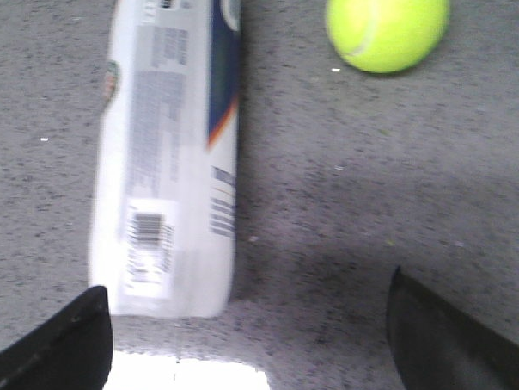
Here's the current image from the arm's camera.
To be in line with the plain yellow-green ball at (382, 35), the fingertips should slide 74 millimetres right.
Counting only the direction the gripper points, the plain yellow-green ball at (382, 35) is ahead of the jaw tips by 155 millimetres.
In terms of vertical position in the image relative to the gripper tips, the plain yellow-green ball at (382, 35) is further up.
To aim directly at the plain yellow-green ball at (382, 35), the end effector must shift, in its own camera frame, up.
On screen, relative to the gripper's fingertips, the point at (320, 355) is lower.
